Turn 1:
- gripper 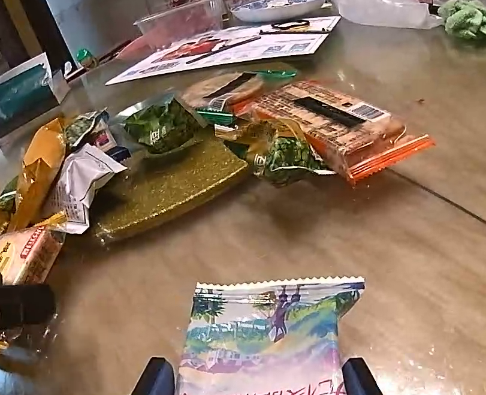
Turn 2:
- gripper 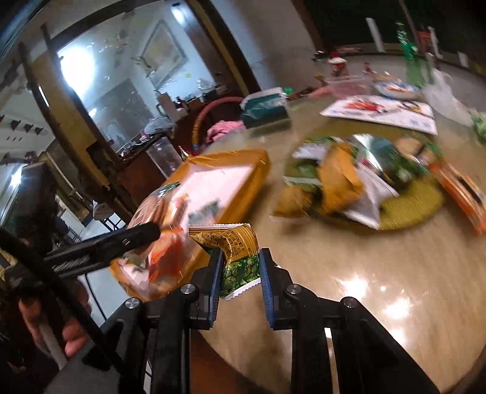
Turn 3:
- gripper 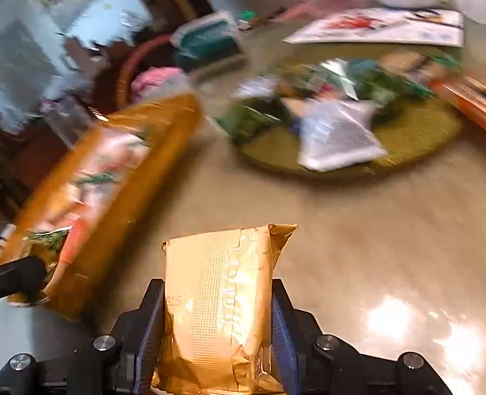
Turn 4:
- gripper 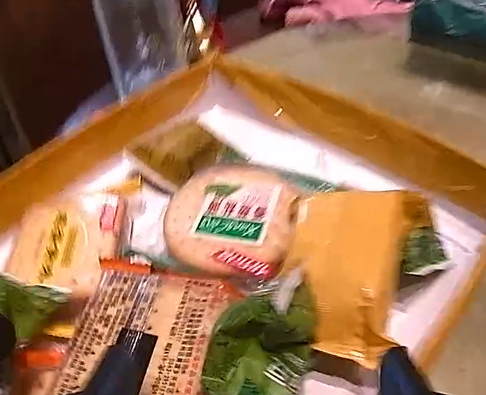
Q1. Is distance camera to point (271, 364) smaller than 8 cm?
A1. no

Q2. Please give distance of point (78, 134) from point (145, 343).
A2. 15.9 cm

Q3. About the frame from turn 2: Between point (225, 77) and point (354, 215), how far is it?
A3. 173.3 cm

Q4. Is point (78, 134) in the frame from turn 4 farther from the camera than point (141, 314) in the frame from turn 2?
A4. yes

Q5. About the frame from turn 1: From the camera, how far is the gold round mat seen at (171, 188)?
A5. 25.9 cm

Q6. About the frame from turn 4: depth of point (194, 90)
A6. 31.2 cm

